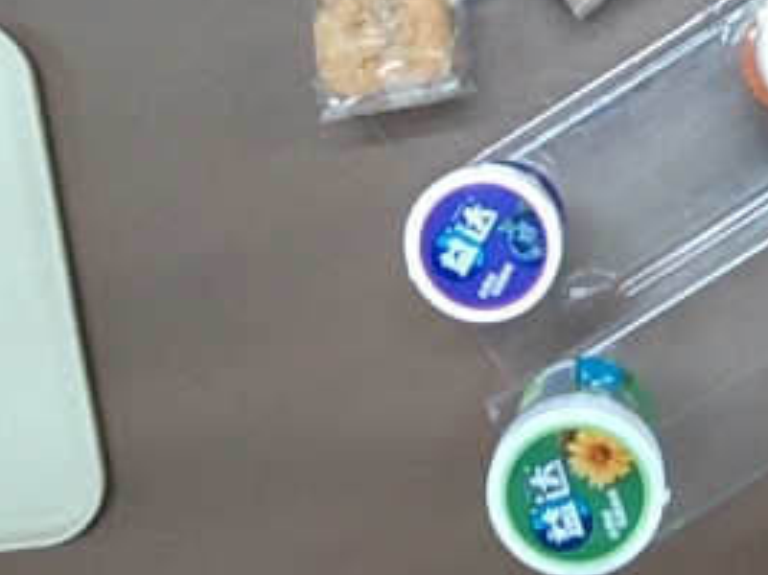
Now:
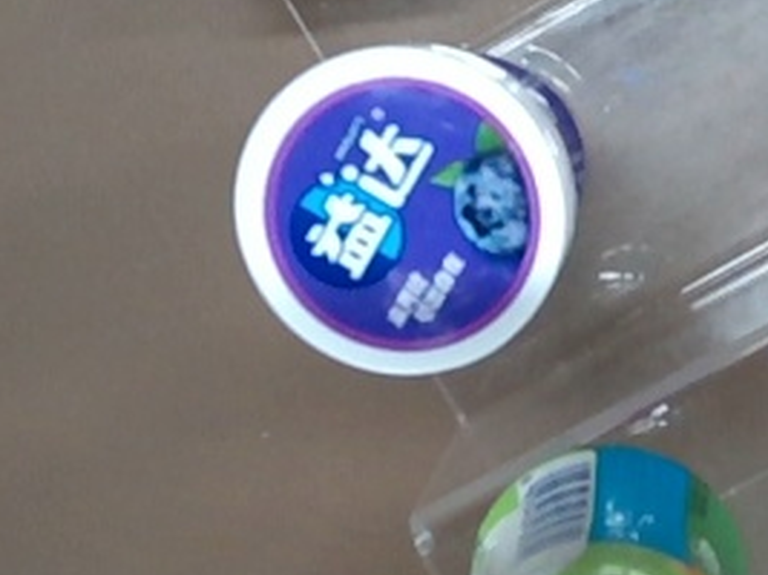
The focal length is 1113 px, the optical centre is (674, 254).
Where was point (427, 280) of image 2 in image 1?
[496, 275]
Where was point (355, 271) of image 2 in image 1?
[462, 273]
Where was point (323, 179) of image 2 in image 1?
[446, 231]
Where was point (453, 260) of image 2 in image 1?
[508, 265]
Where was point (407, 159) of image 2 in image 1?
[485, 220]
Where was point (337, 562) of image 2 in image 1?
[414, 483]
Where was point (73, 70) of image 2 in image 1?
[236, 175]
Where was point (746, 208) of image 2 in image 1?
[664, 239]
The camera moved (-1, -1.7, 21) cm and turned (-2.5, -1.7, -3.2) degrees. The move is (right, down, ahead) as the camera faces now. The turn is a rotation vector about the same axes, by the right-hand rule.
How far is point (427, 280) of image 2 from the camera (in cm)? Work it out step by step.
Same point in image 1: (496, 275)
Lens distortion: small
Without the rotation = (496, 275) rotated by (2.5, 1.7, 3.2) degrees = (530, 217)
Disparity in x = 530 - 427 = 103 px
Pixels from centre = 530 - 674 = -144 px
Depth = (focal length * move right - pixels from centre * move ahead) / disparity = (1113 * (-1) - (-144) * 21) / 103 = (-1113 - (-3024)) / 103 = 1911 / 103 = 18.6 cm
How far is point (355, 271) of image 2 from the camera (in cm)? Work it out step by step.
Same point in image 1: (462, 273)
Lens distortion: small
Without the rotation = (462, 273) rotated by (2.5, 1.7, 3.2) degrees = (497, 214)
Disparity in x = 497 - 355 = 142 px
Pixels from centre = 497 - 674 = -177 px
Depth = (focal length * move right - pixels from centre * move ahead) / disparity = (1113 * (-1) - (-177) * 21) / 142 = (-1113 - (-3717)) / 142 = 2604 / 142 = 18.3 cm
